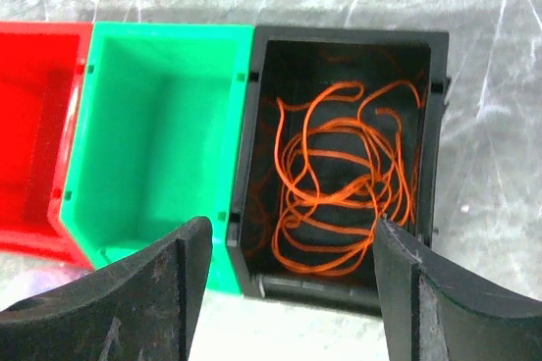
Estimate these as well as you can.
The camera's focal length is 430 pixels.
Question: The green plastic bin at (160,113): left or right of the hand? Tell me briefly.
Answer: That's left.

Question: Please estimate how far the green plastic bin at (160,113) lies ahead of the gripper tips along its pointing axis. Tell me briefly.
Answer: Around 194 mm to go.

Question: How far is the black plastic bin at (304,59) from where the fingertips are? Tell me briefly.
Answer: approx 175 mm

